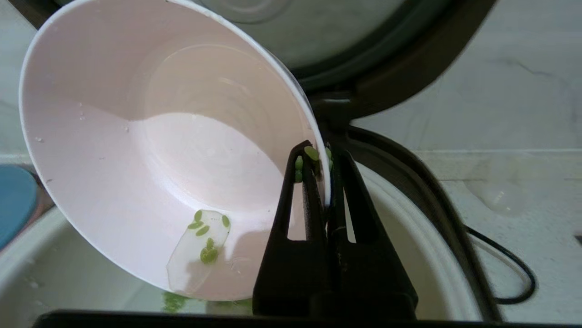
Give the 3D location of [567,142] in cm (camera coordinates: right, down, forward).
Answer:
(38.9, -3.1, 41.2)

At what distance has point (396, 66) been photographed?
0.612ft

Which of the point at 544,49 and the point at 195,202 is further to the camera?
the point at 544,49

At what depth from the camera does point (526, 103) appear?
382 mm

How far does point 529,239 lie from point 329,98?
34.1cm

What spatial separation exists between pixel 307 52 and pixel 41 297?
0.756 feet

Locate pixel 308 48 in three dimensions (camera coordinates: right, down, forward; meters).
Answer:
(0.011, -0.080, 0.201)

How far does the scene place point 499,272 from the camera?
337 mm

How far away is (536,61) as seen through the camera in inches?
13.65

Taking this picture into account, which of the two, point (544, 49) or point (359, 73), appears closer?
point (359, 73)

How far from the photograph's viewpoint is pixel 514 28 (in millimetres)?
323

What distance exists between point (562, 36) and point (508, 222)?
23.0 centimetres

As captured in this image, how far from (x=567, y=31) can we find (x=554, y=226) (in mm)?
237

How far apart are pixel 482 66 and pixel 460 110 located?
2.42 inches

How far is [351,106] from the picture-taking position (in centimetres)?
21.9

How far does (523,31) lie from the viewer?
325mm

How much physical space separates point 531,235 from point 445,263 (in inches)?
12.46

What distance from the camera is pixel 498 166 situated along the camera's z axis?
0.43 meters

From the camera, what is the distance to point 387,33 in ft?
0.58

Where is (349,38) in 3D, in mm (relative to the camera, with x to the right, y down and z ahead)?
(37, -81, 189)

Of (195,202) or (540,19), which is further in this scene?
(540,19)
